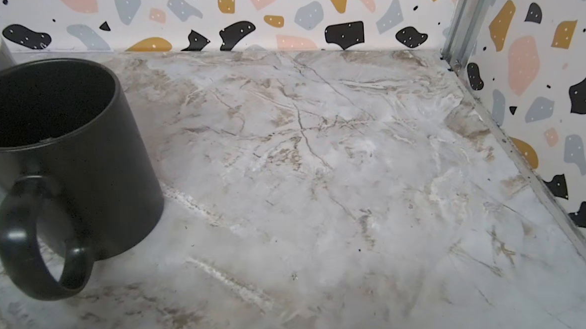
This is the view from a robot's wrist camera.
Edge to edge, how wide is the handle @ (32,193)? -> 0.045 m or so.
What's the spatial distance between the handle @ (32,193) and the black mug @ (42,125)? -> My estimate is 0.078 m.
